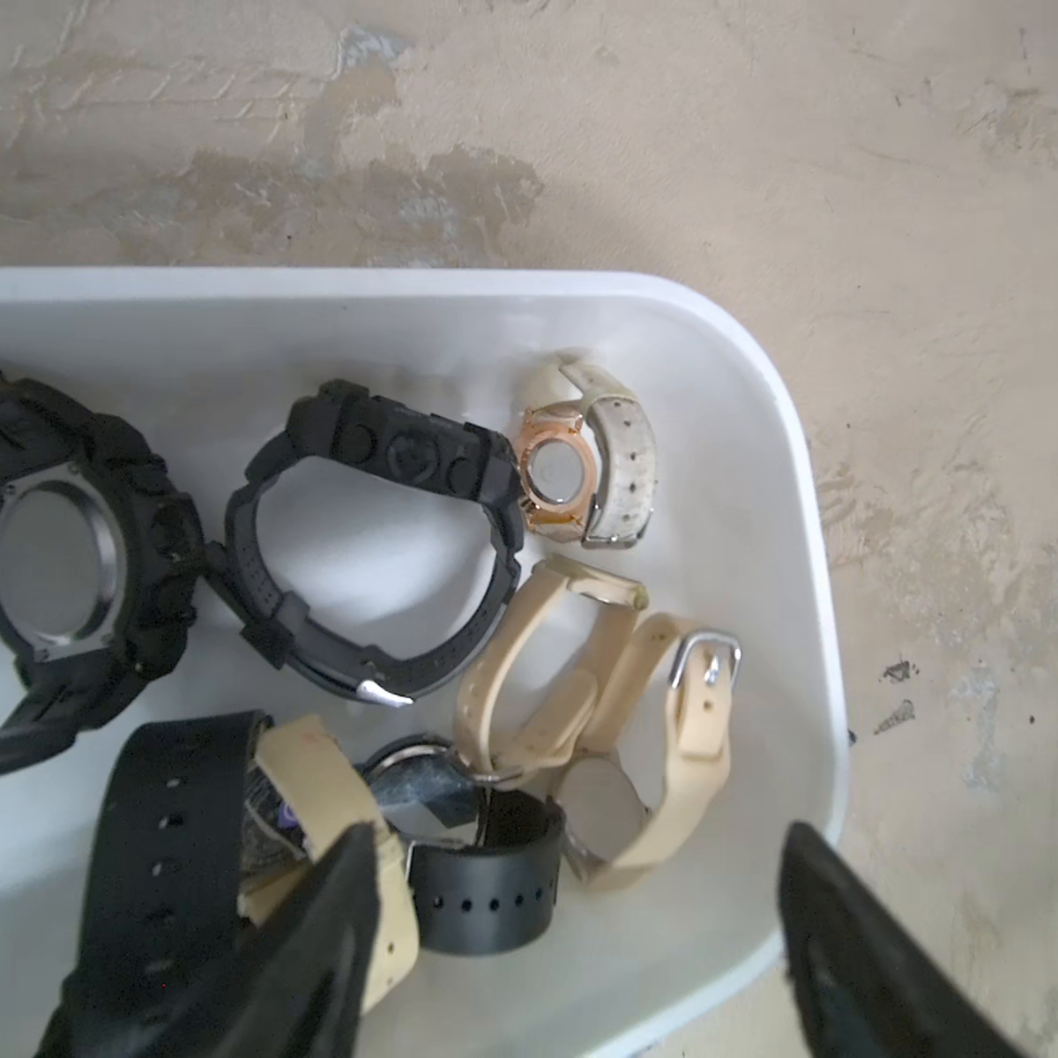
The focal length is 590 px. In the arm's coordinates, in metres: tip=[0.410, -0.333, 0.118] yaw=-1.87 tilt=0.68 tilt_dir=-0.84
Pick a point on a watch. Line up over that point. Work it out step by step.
Watch: pixel (430, 453)
Going straight down, the gripper lands at: (480, 738)
Offset right in the picture: about -0.019 m
Offset up in the picture: about 0.067 m
Picture right, in the arm's axes = (cos(yaw), sin(yaw)) = (cos(-1.87), sin(-1.87)) = (-0.295, -0.956)
Picture up, in the arm's axes = (-sin(yaw), cos(yaw)) = (0.956, -0.295)
Move = offset right * picture right + offset up * picture up = -0.019 * (-0.295, -0.956) + 0.067 * (0.956, -0.295) = (0.070, -0.002) m
Goal = tip + move = (0.410, -0.333) + (0.070, -0.002) = (0.480, -0.335) m
Length of the move = sqrt(0.070^2 + (-0.002)^2) = 0.070 m
Lined up before the move (within 0.02 m)? 0.070 >= 0.02, so no
